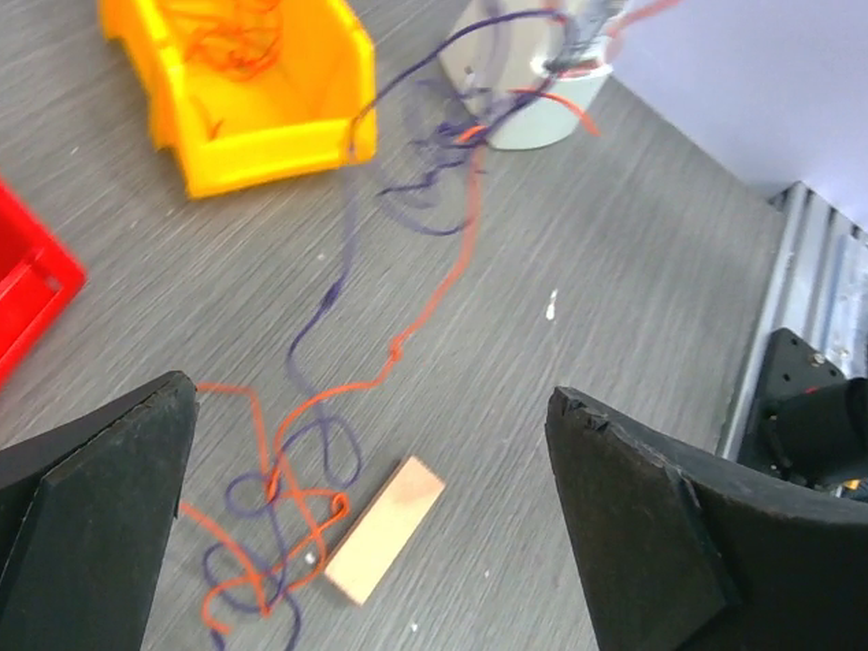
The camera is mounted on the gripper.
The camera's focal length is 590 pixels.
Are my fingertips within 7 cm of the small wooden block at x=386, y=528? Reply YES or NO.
NO

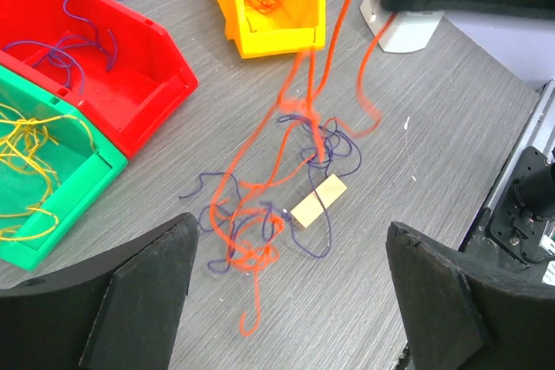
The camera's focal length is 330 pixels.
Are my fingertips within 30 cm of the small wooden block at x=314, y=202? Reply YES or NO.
YES

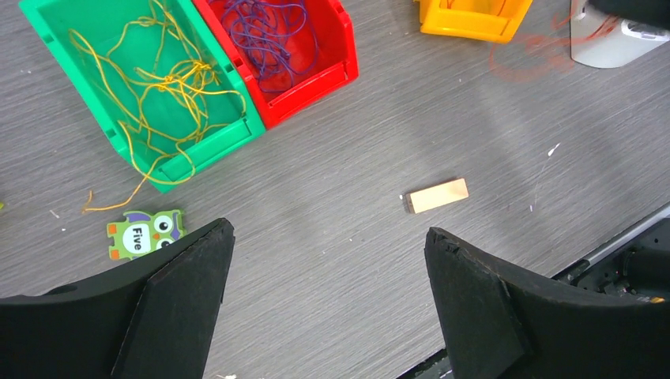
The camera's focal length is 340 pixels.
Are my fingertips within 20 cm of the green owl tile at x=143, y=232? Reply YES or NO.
NO

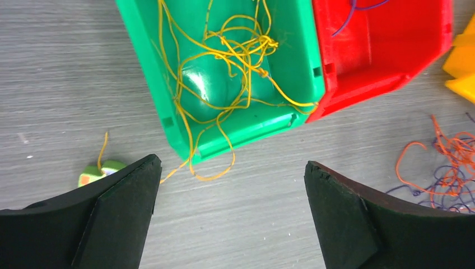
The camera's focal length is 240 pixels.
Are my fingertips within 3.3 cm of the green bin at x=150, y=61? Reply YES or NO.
NO

